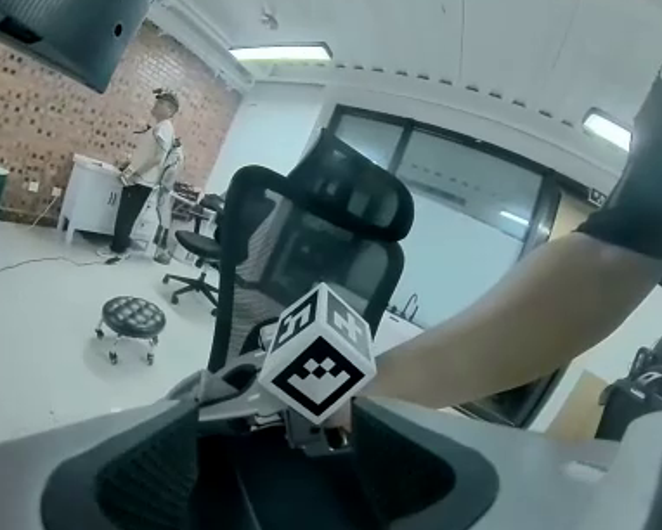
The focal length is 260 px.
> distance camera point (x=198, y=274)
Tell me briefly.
Approximately 2.64 metres.
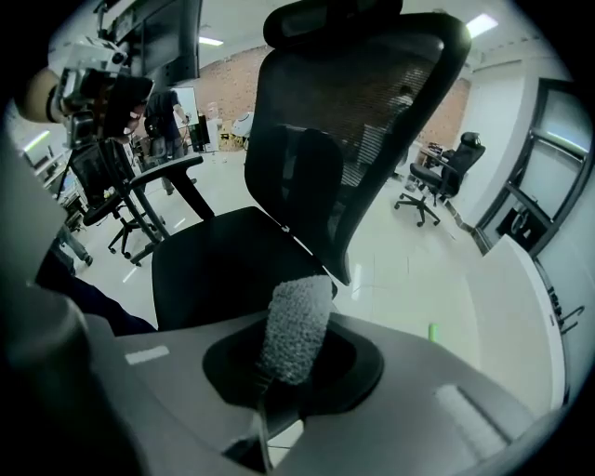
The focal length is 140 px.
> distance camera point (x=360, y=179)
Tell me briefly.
Approximately 0.19 metres.
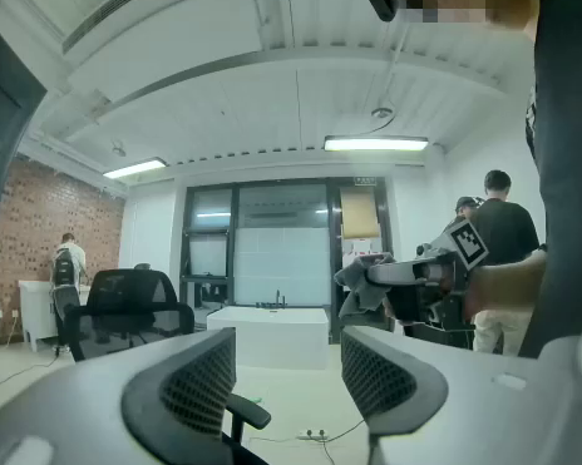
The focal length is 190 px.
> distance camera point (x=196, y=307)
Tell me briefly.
Approximately 3.03 metres.
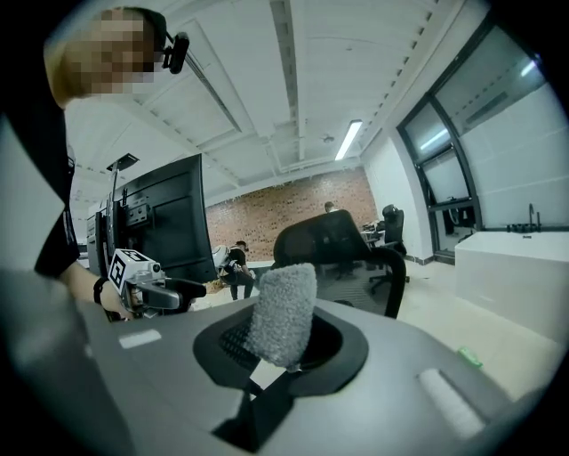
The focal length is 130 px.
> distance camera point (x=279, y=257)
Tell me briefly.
Approximately 0.53 metres.
